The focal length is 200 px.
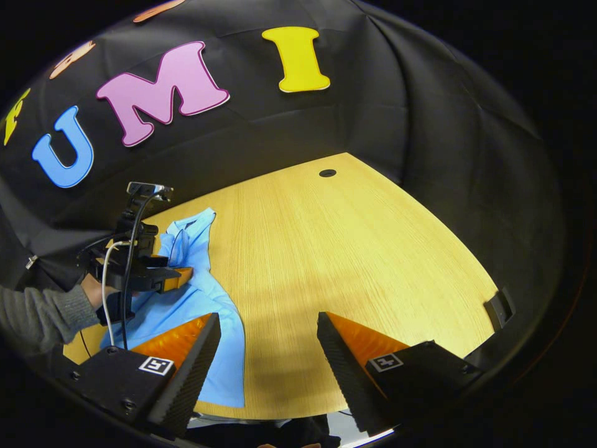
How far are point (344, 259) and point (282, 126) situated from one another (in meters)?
0.504

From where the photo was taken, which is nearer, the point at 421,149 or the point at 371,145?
the point at 421,149

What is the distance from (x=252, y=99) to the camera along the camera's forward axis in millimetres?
476

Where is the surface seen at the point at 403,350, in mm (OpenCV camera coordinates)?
(58, 71, 72)

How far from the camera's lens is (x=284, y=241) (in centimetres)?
39.9

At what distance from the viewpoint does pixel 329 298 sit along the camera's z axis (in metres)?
0.275

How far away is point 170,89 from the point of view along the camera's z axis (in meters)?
0.355

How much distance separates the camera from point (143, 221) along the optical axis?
0.647 meters

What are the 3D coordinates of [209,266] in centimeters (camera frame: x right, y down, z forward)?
(-18.3, 10.0, 37.8)

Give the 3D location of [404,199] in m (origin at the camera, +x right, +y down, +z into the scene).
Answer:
(0.252, -0.065, 0.422)

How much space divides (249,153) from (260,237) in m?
0.361

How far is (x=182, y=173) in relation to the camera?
576 millimetres

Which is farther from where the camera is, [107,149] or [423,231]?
[107,149]

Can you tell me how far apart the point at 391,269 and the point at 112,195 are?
0.900m

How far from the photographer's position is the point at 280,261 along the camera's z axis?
0.356 meters

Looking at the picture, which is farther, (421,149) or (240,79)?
(421,149)

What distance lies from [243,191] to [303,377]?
1.930 feet

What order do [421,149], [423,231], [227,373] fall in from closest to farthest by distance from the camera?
[227,373] → [423,231] → [421,149]

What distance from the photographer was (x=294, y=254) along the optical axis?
36.3cm

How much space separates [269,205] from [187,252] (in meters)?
0.255

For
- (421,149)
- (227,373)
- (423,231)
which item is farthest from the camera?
(421,149)

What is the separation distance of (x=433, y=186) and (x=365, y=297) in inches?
21.52

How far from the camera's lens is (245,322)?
263 millimetres
